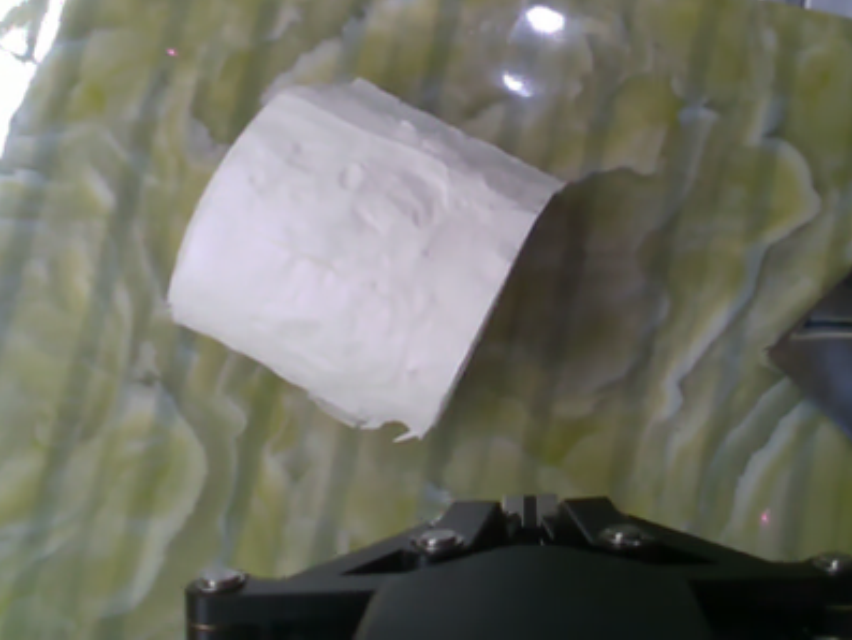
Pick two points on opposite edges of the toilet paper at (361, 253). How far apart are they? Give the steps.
Actual span ≈ 10.6 cm
Edges: (215, 176), (483, 317)
Apparent span = √((483 − 215)² + (317 − 176)²) = 303 px
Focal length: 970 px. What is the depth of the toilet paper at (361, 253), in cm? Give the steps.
Depth = focal length × actual span ÷ apparent span = 970 × 10.6 ÷ 303 = 33.9 cm
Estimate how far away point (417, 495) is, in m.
0.426
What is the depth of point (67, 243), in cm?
43.0
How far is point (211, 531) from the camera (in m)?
0.420
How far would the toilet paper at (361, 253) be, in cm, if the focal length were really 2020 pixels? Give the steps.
Depth = focal length × actual span ÷ apparent span = 2020 × 10.6 ÷ 303 = 70.7 cm
